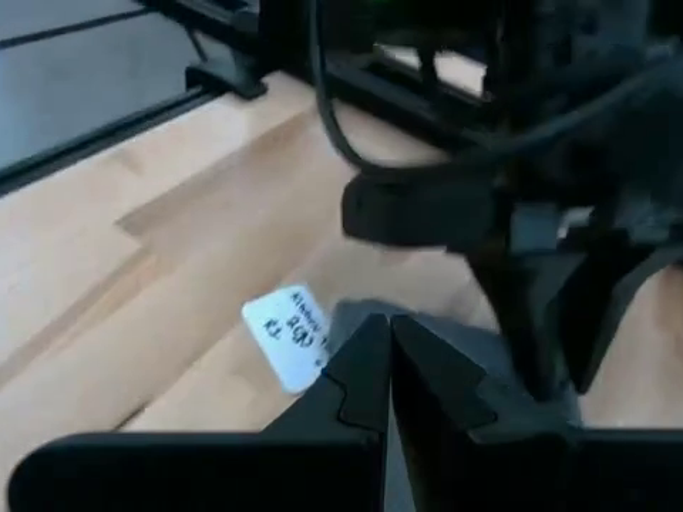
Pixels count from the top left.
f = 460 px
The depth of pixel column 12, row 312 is 19.0 centimetres.
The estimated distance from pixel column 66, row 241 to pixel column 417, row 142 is 23.5 centimetres.
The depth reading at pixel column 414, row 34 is 17.8 centimetres.
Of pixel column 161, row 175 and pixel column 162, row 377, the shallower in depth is pixel column 162, row 377.
